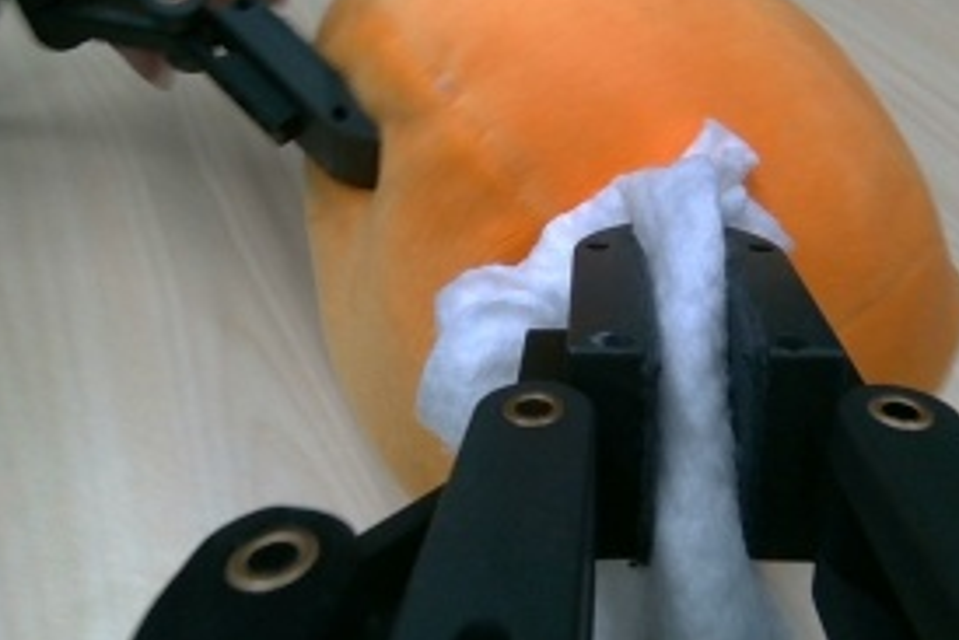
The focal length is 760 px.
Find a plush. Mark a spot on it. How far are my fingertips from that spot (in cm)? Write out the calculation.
Where the fingertips would meet: pixel (654, 275), depth ≈ 11.2 cm
Plush: pixel (547, 36), depth ≈ 13.2 cm
Ahead = object depth − fingertip depth = 13.2 − 11.2 = 2.0 cm
Right of the fingertips ≈ -1.7 cm
Down from the fingertips ≈ -4.0 cm
Total distance = √(ahead² + right² + down²) = √(2.0² + (-1.7)² + (-4.0)²) = 4.8 cm
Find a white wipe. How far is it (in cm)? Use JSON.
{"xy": [680, 606], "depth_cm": 7.3}
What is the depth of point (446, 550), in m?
0.052
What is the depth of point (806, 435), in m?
0.073
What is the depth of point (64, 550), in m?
0.183
